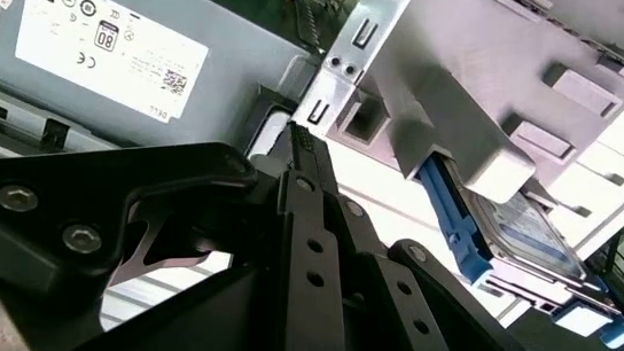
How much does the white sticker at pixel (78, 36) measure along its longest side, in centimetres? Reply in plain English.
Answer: Somewhere around 7.7 centimeters.
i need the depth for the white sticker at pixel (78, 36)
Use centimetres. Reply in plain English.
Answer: The depth is 19.6 centimeters.
